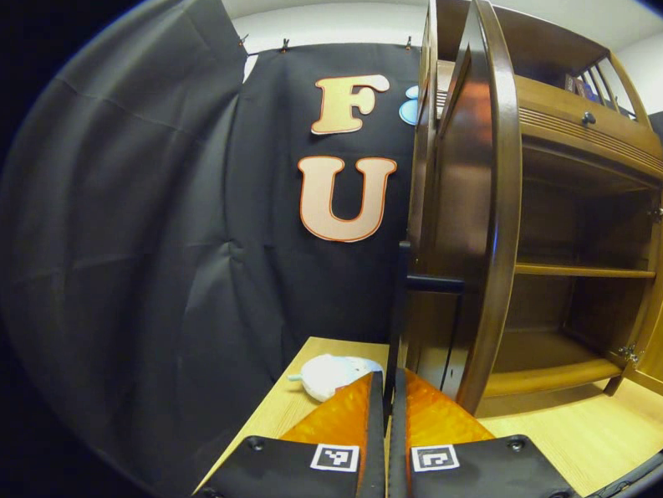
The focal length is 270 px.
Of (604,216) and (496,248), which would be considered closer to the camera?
(496,248)

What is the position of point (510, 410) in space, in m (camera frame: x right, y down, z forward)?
(0.339, 0.379, 0.355)

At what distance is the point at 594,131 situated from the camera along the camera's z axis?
0.24m

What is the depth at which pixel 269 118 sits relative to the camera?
880 mm

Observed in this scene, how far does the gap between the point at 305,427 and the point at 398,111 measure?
0.94m

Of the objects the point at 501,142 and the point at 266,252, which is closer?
the point at 501,142

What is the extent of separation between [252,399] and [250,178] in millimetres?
915

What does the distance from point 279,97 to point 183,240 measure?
0.70 m

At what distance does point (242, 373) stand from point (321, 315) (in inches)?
15.37

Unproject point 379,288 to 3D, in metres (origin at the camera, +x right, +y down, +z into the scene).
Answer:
(0.154, 0.147, 0.855)

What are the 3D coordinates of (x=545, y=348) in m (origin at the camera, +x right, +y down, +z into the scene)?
(0.539, 0.302, 0.483)

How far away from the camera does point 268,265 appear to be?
0.93 m

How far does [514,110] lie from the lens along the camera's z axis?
102mm

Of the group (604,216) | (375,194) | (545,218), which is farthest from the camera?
(375,194)

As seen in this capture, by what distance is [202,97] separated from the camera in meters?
0.66

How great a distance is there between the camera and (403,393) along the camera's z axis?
0.10 meters

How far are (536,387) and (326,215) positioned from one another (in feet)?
2.56

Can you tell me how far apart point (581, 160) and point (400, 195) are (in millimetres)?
560

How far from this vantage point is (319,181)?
84.6 cm

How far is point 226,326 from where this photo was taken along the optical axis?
31.73 inches

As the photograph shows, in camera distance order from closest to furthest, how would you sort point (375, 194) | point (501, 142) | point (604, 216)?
point (501, 142)
point (604, 216)
point (375, 194)

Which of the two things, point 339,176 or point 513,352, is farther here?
point 339,176

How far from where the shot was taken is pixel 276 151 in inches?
35.16
